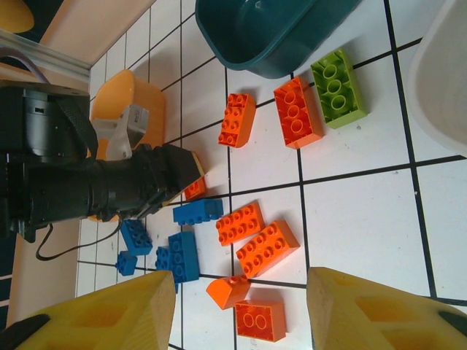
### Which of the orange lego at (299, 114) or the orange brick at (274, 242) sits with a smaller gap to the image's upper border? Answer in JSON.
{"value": "the orange lego"}

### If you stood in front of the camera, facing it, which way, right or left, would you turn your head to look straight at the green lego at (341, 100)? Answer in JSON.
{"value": "left"}

